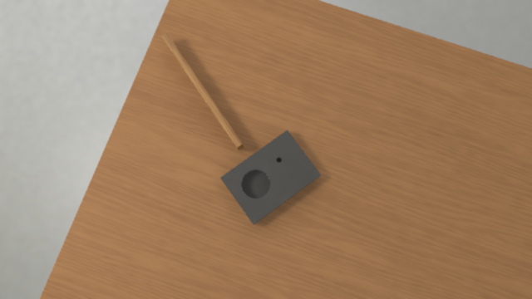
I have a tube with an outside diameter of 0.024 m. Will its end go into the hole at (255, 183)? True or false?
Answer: true
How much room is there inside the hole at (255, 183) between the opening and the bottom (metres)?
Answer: 0.012 m
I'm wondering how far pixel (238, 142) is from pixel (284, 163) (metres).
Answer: 0.063 m
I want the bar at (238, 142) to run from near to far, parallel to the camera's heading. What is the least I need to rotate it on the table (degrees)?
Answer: 36°
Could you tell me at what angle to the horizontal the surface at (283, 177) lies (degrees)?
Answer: 0°
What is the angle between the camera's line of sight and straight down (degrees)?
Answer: 9°
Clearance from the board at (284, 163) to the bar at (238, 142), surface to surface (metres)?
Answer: 0.017 m
